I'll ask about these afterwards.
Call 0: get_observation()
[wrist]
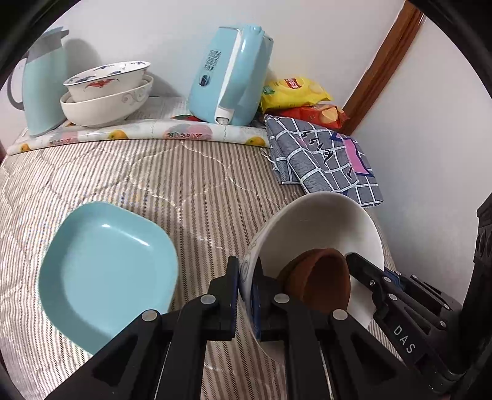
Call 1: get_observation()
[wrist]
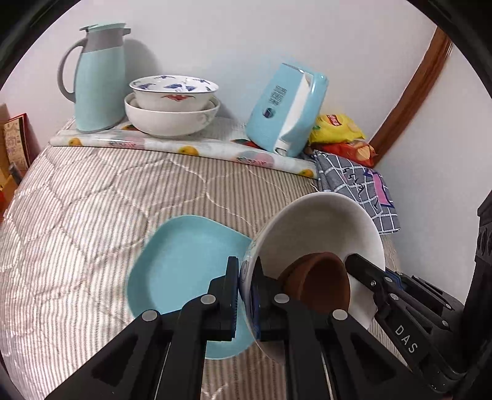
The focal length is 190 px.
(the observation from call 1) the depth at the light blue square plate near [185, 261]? The image puts the light blue square plate near [185, 261] at a depth of 8.2 in.
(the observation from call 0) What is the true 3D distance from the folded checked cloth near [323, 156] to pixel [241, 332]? Pixel [241, 332] lies at a distance from the folded checked cloth near [323, 156] of about 12.8 in.
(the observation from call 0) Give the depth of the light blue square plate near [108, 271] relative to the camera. The distance between the lens and the light blue square plate near [108, 271] is 6.0 in.
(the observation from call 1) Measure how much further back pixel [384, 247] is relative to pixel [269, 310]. The additional distance from the camera to pixel [384, 247], beyond pixel [269, 310], is 11.6 in.
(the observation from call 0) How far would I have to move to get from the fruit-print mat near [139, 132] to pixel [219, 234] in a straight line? In the real scene, the fruit-print mat near [139, 132] and pixel [219, 234] are separated by 8.5 in, point to point.
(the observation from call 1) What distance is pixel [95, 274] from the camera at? In camera coordinates, pixel [95, 274] has a depth of 6.6 in.
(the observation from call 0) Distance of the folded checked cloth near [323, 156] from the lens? Measured from the camera, the folded checked cloth near [323, 156] is 13.1 in away.
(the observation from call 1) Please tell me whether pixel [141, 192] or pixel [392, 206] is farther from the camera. Between pixel [141, 192] and pixel [392, 206], the object deeper in the scene is pixel [392, 206].
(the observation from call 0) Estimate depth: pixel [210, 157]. From where the picture was taken, pixel [210, 157] is about 11.6 in away.
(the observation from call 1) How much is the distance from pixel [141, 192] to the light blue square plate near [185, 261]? The distance of pixel [141, 192] from the light blue square plate near [185, 261] is about 5.2 in.
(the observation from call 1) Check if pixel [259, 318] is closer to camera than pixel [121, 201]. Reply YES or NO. YES
